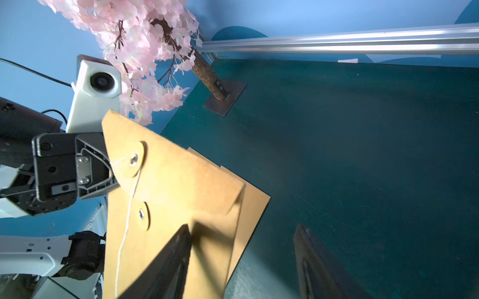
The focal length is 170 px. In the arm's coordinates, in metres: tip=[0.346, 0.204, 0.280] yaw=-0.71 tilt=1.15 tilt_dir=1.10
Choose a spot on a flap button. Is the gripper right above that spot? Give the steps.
Flap button: at (133, 160)
Where the gripper would land: (241, 235)
Error right in the picture ≈ -0.074 m
Error up in the picture ≈ 0.047 m
Picture right, in the arm's axes = (cos(yaw), sin(yaw)) = (cos(-0.71), sin(-0.71)) = (0.758, -0.652)
Picture up, in the arm's axes = (-sin(yaw), cos(yaw)) = (0.652, 0.758)
Move = error right × picture right + error up × picture up = -0.074 × (0.758, -0.652) + 0.047 × (0.652, 0.758) = (-0.025, 0.084) m
Goal = tip + move = (0.346, 0.204) + (-0.025, 0.084) = (0.321, 0.288) m
Length of the move = √((-0.025)² + 0.084²) = 0.088 m
Lined up (within 0.02 m)? 0.088 ≥ 0.02, so no
